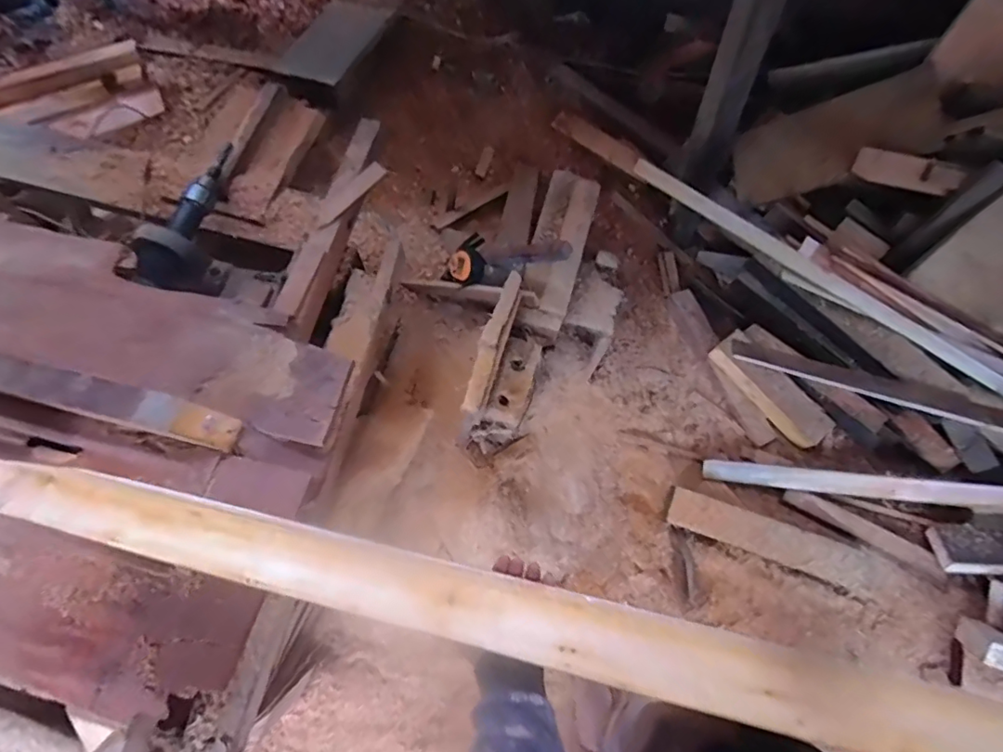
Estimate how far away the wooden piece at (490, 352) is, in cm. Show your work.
Edge pixels: (515, 271), (469, 415)
True size ≈ 27.3 cm
Size in pixels = √((515 − 469)² + (415 − 271)²) = 151 px
Focal length ≈ 540 px
Distance from the camera = focal length × true size ÷ size in pixels = 540 × 27.3 ÷ 151 = 97.6 cm
